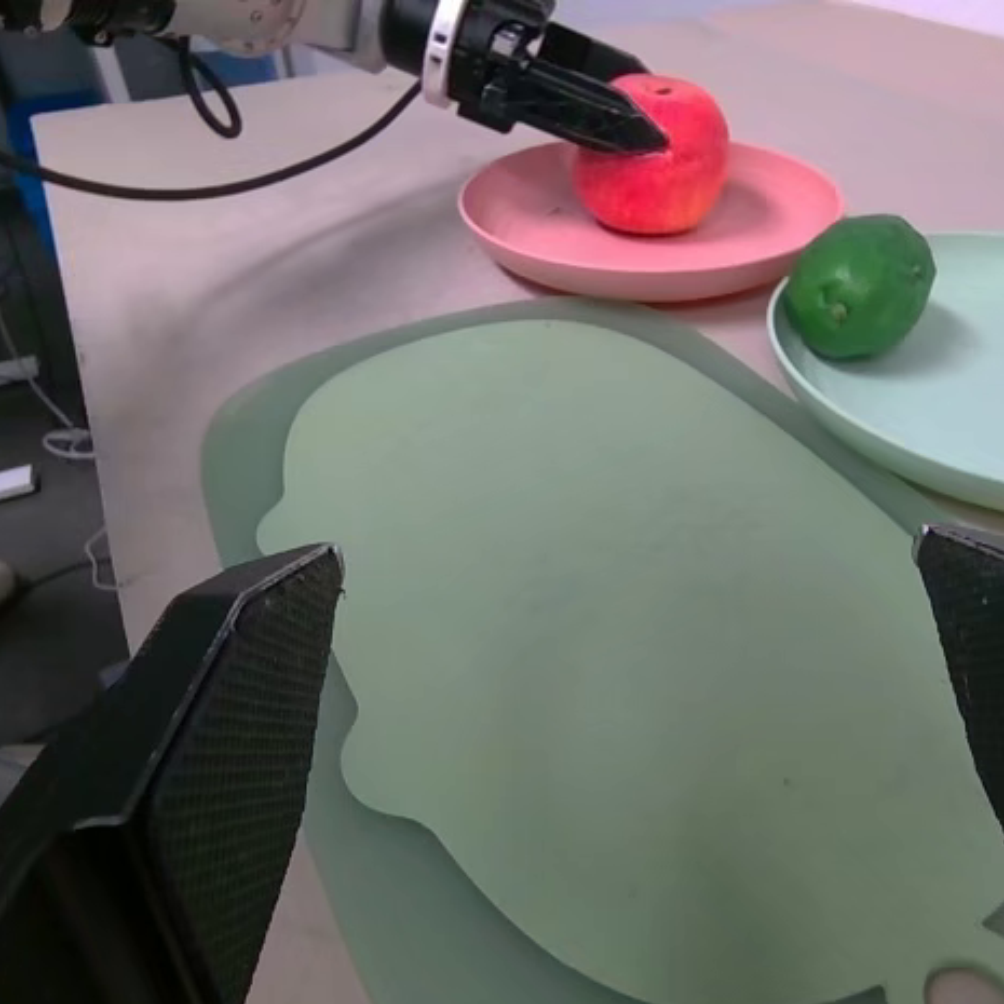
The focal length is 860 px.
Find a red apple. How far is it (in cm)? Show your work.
Position in the image: (661, 193)
Opposite edges: (620, 230), (693, 85)
Size in the image = √((693 - 620)² + (230 - 85)²) = 162 px
Real size ≈ 7.4 cm
Distance from the camera = focal length · real size / size in the image = 860 · 7.4 / 162 = 39.3 cm
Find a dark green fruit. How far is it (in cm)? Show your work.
Position in the image: (853, 301)
Opposite edges: (805, 343), (916, 231)
Size in the image = √((916 - 805)² + (343 - 231)²) = 158 px
Real size ≈ 5.9 cm
Distance from the camera = focal length · real size / size in the image = 860 · 5.9 / 158 = 32.1 cm
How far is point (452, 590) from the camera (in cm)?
25.7
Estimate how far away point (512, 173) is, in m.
0.465
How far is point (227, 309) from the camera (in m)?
0.406
